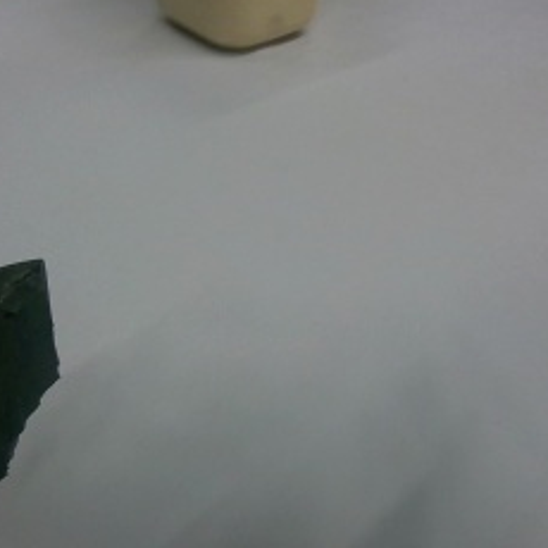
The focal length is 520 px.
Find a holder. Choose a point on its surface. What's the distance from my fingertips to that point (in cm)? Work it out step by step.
Where the fingertips would meet: pixel (303, 296), depth ≈ 11.4 cm
Holder: pixel (239, 13), depth ≈ 28.8 cm
Forward = object depth - fingertip depth = 28.8 - 11.4 = 17.4 cm
Right of the fingertips ≈ -2.1 cm
Down from the fingertips ≈ -14.7 cm
Distance = √(forward² + right² + down²) = √(17.4² + (-2.1)² + (-14.7)²) = 22.9 cm
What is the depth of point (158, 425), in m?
0.15
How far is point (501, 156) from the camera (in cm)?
25.9
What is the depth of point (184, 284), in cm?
18.3
